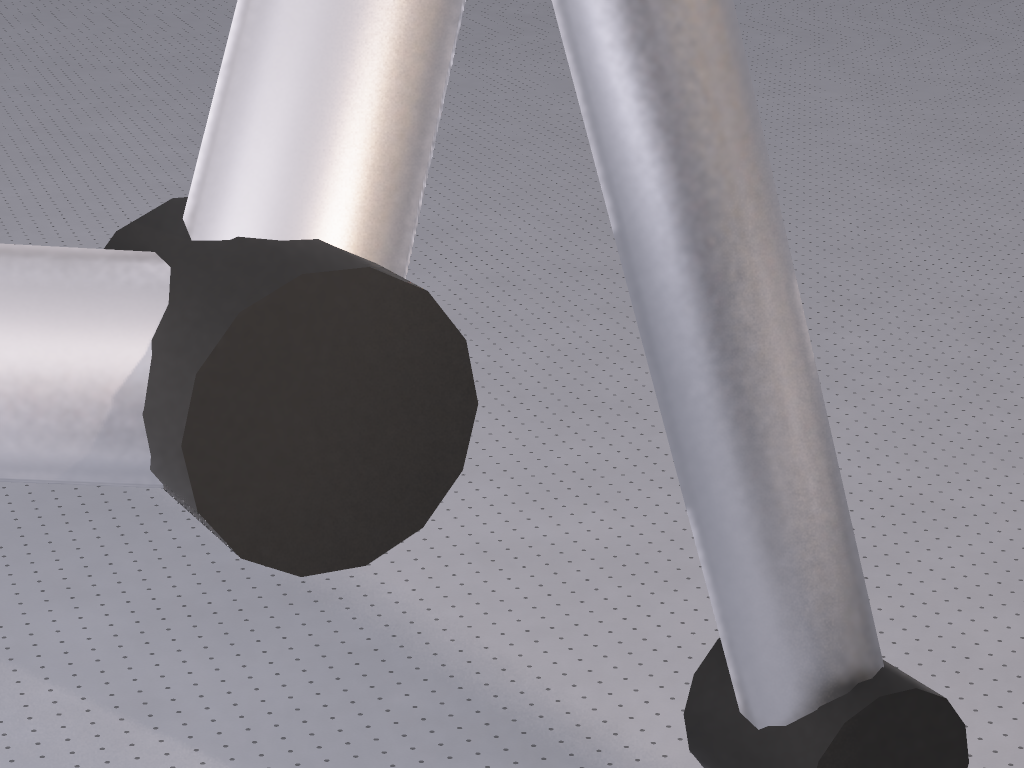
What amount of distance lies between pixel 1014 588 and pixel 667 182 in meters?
0.516

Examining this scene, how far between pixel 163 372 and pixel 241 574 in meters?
0.618

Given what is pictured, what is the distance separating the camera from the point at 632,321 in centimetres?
135.7

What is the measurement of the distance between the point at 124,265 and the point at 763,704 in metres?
0.266

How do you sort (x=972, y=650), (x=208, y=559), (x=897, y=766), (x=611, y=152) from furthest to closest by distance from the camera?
(x=208, y=559)
(x=972, y=650)
(x=897, y=766)
(x=611, y=152)

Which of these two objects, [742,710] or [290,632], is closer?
[742,710]

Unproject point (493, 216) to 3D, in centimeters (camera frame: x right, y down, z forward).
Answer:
(-1.3, -12.0, 160.6)

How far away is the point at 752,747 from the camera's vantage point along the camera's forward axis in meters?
0.589

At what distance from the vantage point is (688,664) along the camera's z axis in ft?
2.926

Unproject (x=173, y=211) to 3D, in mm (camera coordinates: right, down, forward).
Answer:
(-60, -31, 395)

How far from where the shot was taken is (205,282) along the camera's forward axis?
1.196 ft

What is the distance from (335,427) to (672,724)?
0.500 meters

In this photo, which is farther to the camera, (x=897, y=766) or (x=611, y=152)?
(x=897, y=766)

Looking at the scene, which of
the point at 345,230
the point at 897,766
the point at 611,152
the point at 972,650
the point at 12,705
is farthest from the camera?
the point at 972,650

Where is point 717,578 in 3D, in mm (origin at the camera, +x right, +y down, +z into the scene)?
(52, 49, 567)

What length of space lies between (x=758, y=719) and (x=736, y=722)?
0.038 feet

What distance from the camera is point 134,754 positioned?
2.652ft

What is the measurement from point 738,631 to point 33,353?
25.9 centimetres

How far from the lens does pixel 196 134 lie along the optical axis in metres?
1.858

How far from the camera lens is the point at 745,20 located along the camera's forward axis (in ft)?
8.294

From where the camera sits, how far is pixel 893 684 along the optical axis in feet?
1.895

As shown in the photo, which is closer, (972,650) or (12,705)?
(12,705)

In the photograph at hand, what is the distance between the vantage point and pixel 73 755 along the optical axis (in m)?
0.807
